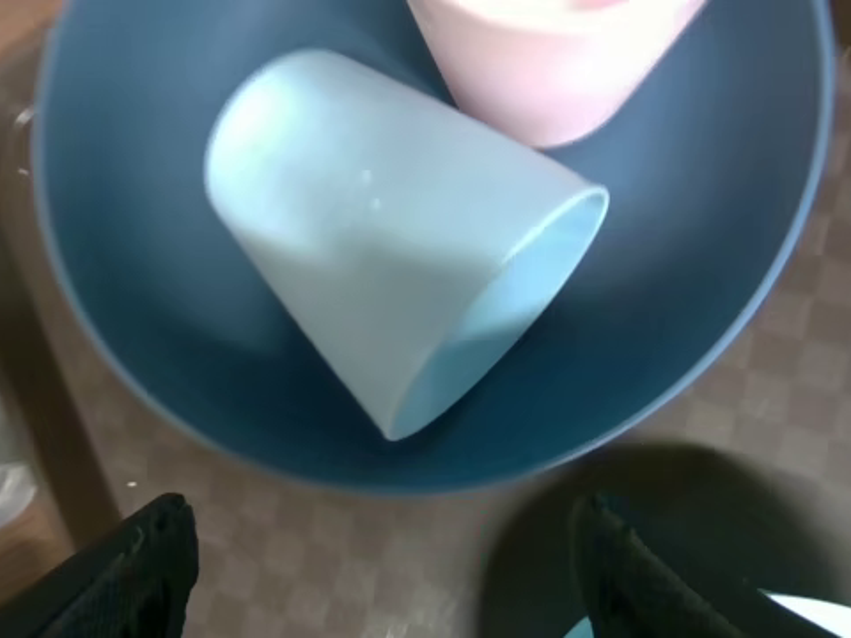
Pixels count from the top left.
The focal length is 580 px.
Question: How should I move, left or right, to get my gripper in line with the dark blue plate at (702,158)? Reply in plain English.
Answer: To center on the dark blue plate at (702,158), the arm must translate right.

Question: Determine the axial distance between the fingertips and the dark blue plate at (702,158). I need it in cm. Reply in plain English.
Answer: The forward distance from the fingertips along the approach axis to the dark blue plate at (702,158) is 9.5 cm.

